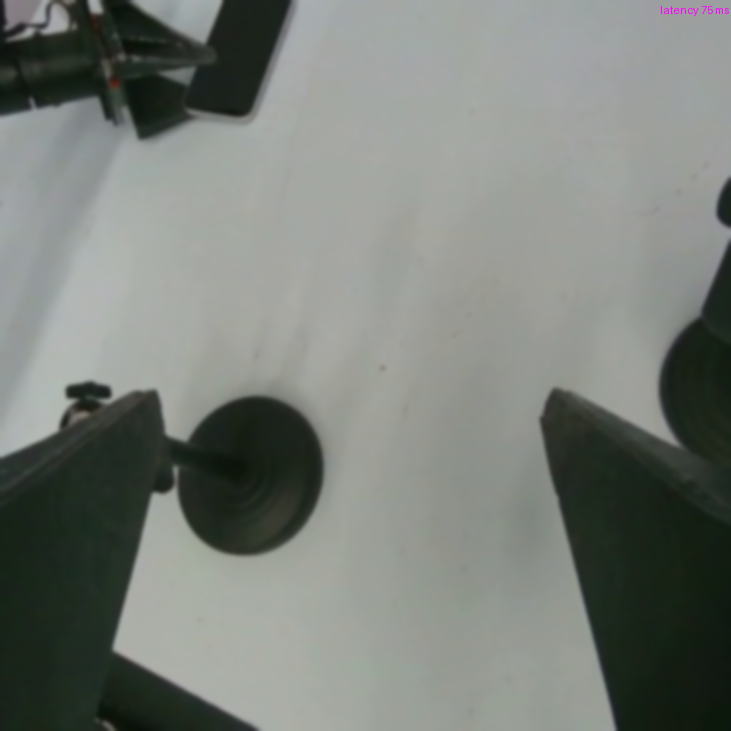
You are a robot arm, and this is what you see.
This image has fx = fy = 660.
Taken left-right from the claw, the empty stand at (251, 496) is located 7.2 centimeters left.
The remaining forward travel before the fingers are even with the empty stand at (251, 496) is 11.9 centimeters.
